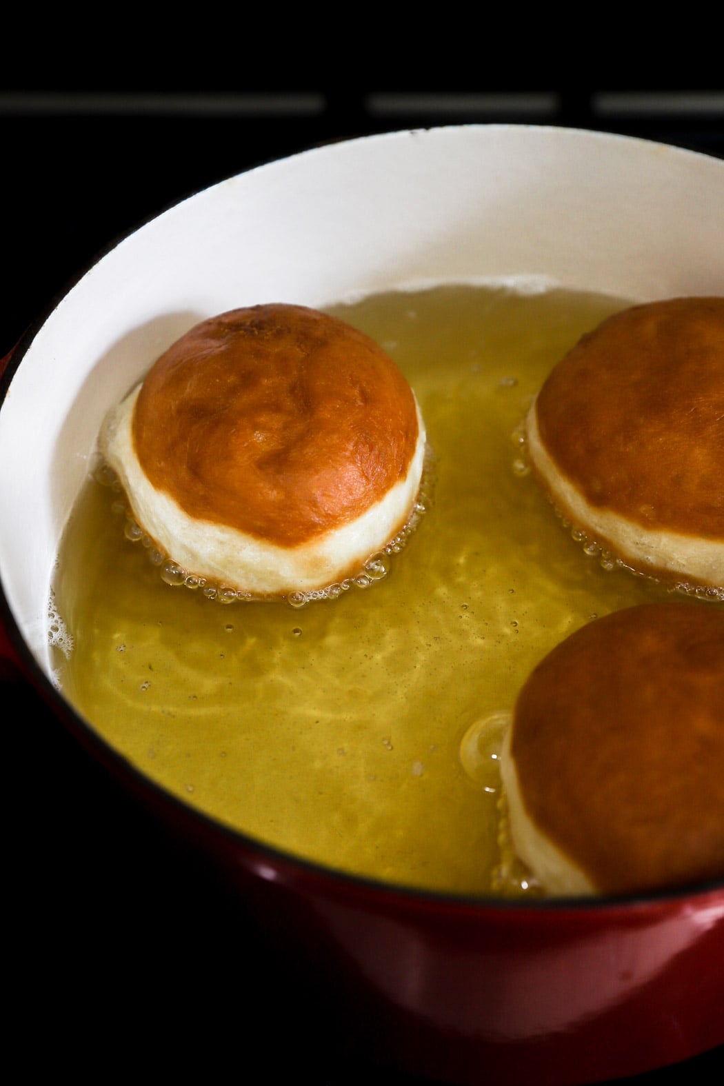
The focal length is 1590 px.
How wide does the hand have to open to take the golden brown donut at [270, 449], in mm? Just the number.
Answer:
88
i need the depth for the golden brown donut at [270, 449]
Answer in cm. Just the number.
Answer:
43.2
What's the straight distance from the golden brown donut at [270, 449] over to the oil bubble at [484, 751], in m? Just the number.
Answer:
0.099
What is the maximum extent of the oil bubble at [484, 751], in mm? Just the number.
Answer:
20
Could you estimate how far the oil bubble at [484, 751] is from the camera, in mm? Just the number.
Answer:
421
